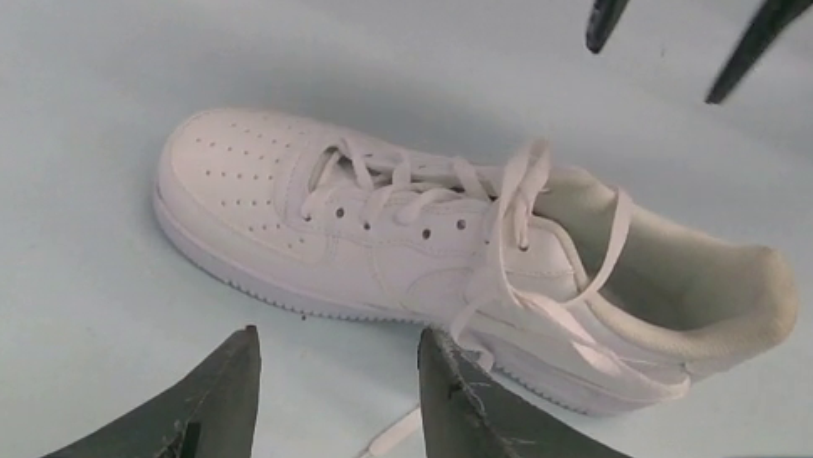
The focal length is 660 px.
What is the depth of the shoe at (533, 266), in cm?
27.7
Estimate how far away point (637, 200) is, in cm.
39.5
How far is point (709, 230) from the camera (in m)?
0.40
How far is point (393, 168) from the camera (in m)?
0.29
